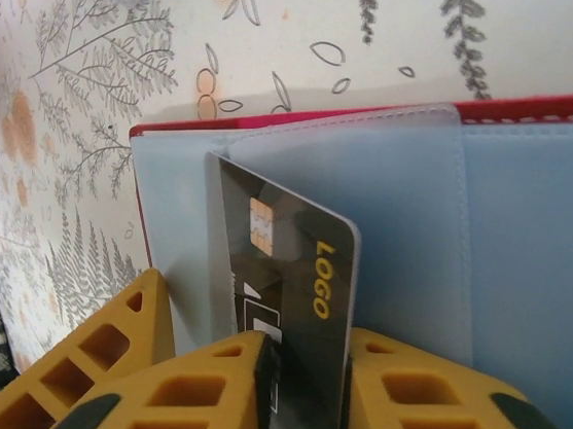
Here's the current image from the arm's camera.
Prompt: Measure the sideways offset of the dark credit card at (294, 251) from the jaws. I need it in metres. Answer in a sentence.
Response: The side-to-side move that centers the gripper on the dark credit card at (294, 251) is 0.002 m to the left.

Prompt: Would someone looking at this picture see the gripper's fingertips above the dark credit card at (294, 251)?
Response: No.

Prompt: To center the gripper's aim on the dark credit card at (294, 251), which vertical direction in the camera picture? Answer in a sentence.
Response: For the fingers to point right at the dark credit card at (294, 251), the wrist-cam view says move up.

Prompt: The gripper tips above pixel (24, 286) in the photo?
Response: No.

